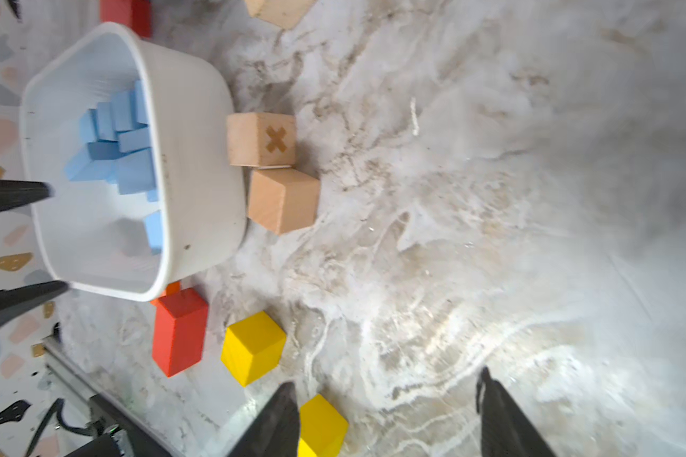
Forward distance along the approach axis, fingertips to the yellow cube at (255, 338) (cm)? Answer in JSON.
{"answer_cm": 11.5}

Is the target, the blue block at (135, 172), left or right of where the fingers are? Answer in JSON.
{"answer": "left"}

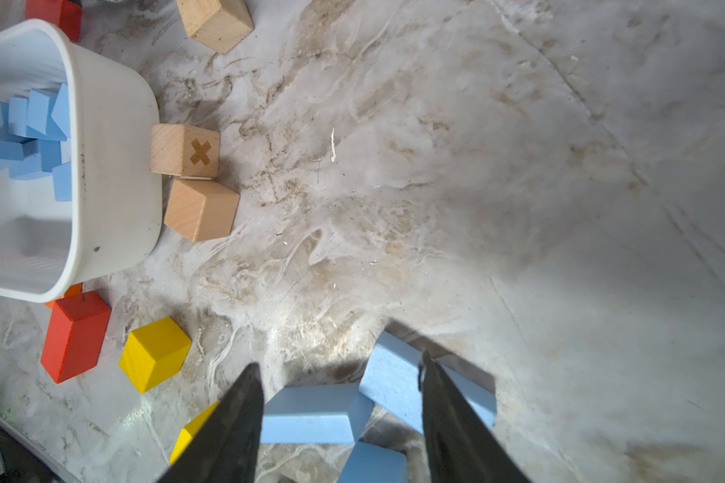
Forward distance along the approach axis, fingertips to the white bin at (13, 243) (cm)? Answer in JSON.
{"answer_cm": 19.6}

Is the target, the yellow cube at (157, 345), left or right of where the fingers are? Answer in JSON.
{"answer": "left"}

